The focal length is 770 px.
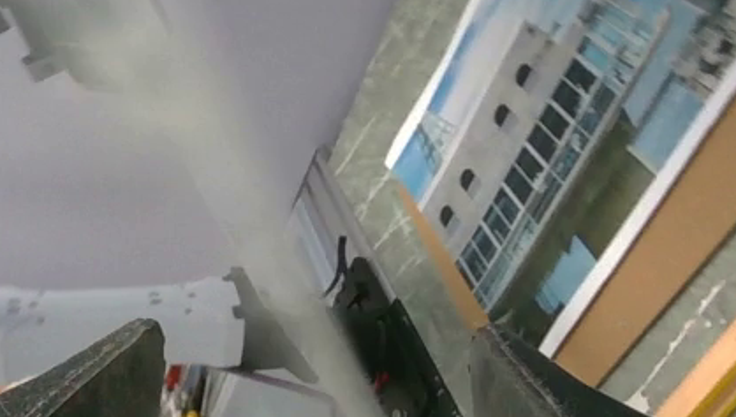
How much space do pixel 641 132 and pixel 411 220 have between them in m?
0.275

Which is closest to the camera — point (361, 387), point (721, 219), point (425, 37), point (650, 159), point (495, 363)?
point (495, 363)

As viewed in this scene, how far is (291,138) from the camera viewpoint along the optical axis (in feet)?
2.931

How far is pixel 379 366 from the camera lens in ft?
2.229

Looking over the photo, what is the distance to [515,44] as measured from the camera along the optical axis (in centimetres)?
60.5

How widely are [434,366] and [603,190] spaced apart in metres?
0.221

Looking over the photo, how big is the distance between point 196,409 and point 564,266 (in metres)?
0.809

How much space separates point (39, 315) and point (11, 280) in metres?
0.369

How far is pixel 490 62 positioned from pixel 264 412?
523 mm

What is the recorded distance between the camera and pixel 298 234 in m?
0.924

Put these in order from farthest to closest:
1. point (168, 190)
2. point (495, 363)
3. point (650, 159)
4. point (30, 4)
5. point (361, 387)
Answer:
point (168, 190) > point (361, 387) > point (650, 159) > point (30, 4) > point (495, 363)

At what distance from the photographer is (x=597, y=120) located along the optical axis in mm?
509

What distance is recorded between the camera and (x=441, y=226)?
0.651 metres

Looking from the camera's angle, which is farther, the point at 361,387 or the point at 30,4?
the point at 361,387

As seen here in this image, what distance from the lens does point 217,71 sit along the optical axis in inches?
32.24

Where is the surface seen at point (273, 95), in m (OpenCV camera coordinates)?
(-0.106, -0.125, 0.857)

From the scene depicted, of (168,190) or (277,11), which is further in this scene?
(168,190)

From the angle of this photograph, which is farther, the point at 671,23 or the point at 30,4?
the point at 671,23

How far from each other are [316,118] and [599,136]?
44.2 cm

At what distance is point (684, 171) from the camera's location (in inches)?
17.29

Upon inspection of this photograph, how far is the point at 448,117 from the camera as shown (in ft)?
2.204

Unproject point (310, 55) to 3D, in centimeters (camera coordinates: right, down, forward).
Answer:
(-6.3, -16.7, 84.2)

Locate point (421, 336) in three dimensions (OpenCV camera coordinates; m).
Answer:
(0.046, 0.111, 0.655)
